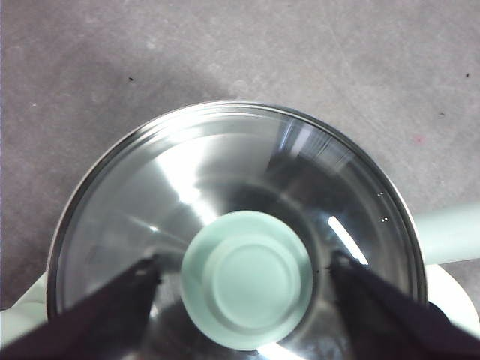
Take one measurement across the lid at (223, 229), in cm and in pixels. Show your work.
Real span ≈ 15.0 cm
Opposite edges: (57, 229), (413, 229)
Span in the image = 413 - 57 = 356 px
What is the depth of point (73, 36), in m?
0.317
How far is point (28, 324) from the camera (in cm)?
18.7
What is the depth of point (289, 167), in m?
0.165
